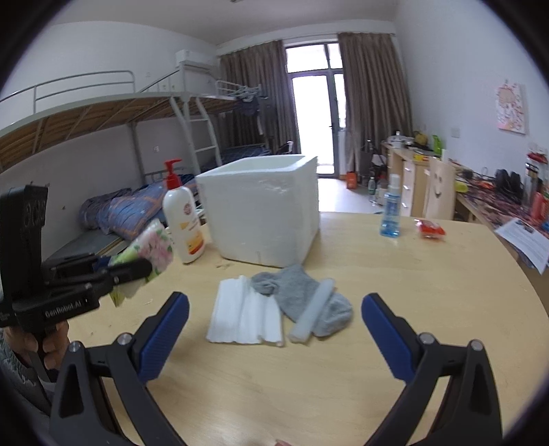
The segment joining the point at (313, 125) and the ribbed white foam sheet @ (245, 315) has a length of 3816 mm.
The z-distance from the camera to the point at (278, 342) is 222 mm.
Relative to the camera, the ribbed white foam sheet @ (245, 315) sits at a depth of 262 mm.
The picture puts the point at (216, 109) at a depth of 2904 mm.
